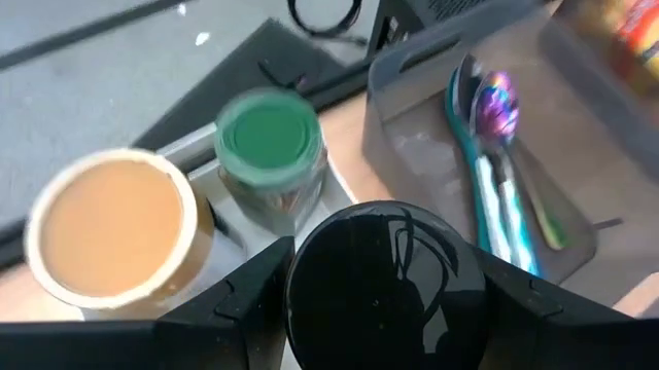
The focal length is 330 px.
Seen from the camera, the spot at pixel 182,126 lies at a depth of 64.1 cm.
distance from the spot at pixel 24,78 to the spot at pixel 392,191 is roughly 152.2 cm
Measured from the camera, the closer of the spot at pixel 51,138 and the spot at pixel 202,142 is the spot at pixel 202,142.
Of the spot at pixel 24,78 and the spot at pixel 392,191, nearest the camera position is the spot at pixel 392,191.
The spot at pixel 34,176 is farther from the camera than the spot at pixel 499,235 by 84.4 cm.
